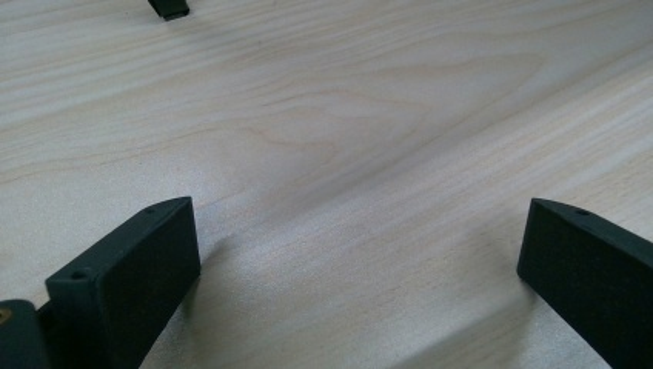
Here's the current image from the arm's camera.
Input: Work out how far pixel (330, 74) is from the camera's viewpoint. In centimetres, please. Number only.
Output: 20.0
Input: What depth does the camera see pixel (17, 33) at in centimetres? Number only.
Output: 21.1
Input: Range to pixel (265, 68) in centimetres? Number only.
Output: 19.7
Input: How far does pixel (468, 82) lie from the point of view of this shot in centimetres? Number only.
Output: 19.9
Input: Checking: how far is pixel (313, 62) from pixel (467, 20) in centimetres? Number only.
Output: 10.9
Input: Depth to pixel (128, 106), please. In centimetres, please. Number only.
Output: 18.2
